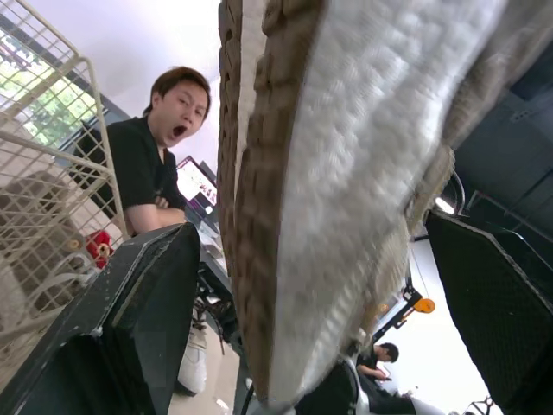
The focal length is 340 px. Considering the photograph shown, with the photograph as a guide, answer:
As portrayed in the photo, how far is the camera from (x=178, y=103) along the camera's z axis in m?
0.97

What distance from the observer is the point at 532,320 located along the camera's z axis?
60 millimetres

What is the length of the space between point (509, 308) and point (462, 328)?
24mm

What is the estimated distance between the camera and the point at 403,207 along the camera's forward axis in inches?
3.27

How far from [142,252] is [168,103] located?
0.99m

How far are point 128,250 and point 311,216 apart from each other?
0.135 ft

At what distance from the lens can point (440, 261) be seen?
0.09 meters

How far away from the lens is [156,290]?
0.07m

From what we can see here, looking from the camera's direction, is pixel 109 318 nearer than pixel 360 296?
Yes

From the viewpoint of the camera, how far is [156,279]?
0.07 m

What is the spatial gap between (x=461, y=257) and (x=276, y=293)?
4.6 cm

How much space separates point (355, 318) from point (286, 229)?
39 millimetres

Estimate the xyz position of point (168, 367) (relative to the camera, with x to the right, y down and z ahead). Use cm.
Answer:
(-2.4, 3.5, 7.3)

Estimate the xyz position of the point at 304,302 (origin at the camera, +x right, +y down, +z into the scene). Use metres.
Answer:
(0.006, 0.025, 0.087)

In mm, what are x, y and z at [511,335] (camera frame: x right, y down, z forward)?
(45, 25, 64)

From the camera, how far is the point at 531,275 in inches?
2.45

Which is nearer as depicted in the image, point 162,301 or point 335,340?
point 162,301

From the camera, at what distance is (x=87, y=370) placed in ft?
0.18

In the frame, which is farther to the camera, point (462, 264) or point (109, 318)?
point (462, 264)

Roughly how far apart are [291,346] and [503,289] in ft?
0.17

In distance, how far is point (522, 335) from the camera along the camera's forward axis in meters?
0.06
